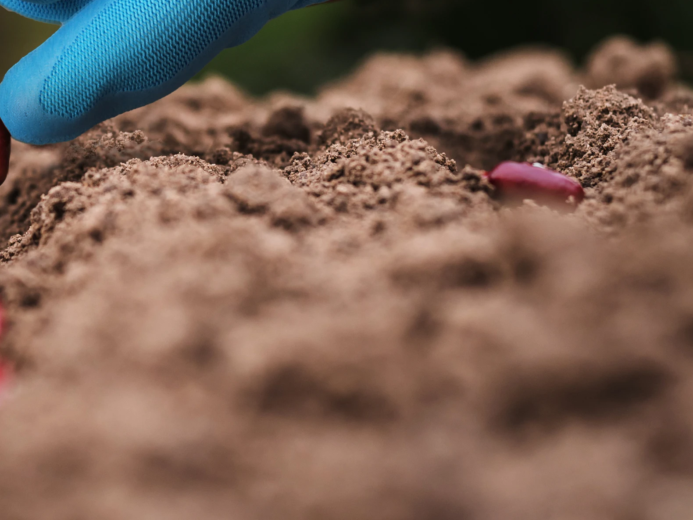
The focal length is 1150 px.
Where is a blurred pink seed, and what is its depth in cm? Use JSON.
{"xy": [534, 183], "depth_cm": 21.4}
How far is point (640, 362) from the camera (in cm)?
14.6
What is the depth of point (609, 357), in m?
0.146
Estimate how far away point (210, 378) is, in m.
0.150
